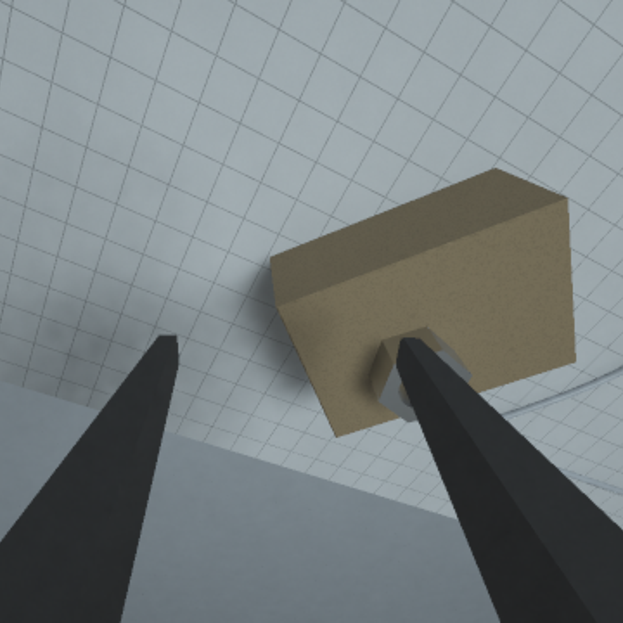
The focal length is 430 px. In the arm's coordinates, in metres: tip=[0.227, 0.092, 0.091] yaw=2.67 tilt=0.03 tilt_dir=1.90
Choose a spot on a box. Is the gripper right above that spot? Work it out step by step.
Box: pixel (435, 277)
Where the gripper would land: (270, 224)
Error right in the image ≈ 0.059 m
Error up in the image ≈ -0.002 m
Image right, in the arm's axes = (cos(yaw), sin(yaw)) = (cos(2.67), sin(2.67)) = (-0.891, 0.454)
Image up, in the arm's axes = (-sin(yaw), cos(yaw)) = (-0.454, -0.891)
Move = error right · image right + error up · image up = 0.059 · (-0.891, 0.454) + (-0.002) · (-0.454, -0.891) = (-0.052, 0.029) m
Target = tip + move = (0.227, 0.092) + (-0.052, 0.029) = (0.175, 0.121) m
Distance to move = √((-0.052)² + 0.029²) = 0.060 m
Lined up (within 0.02 m)? 0.060 ≥ 0.02, so no
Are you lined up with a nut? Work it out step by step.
Nut: pixel (390, 378)
Where the gripper would land: (270, 224)
Error right in the image ≈ 0.043 m
Error up in the image ≈ -0.036 m
Image right, in the arm's axes = (cos(yaw), sin(yaw)) = (cos(2.67), sin(2.67)) = (-0.891, 0.454)
Image up, in the arm's axes = (-sin(yaw), cos(yaw)) = (-0.454, -0.891)
Move = error right · image right + error up · image up = 0.043 · (-0.891, 0.454) + (-0.036) · (-0.454, -0.891) = (-0.022, 0.052) m
Target = tip + move = (0.227, 0.092) + (-0.022, 0.052) = (0.205, 0.144) m
Distance to move = √((-0.022)² + 0.052²) = 0.056 m
Lined up (within 0.02 m)? 0.056 ≥ 0.02, so no
